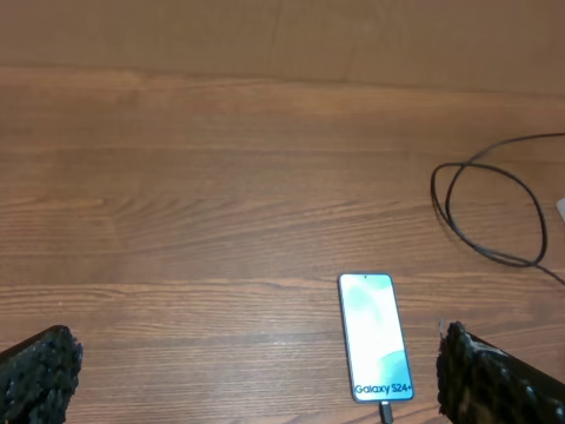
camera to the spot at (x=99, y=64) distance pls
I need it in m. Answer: Its depth is about 0.626 m.
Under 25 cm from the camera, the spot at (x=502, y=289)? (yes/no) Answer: no
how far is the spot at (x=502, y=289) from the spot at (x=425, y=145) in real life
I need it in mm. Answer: They're about 264 mm apart.
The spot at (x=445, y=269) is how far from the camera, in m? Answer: Maybe 0.567 m.
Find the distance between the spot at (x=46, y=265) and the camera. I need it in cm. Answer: The camera is 46.4 cm from the spot at (x=46, y=265).
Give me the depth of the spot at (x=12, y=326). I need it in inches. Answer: Close to 16.7 in.
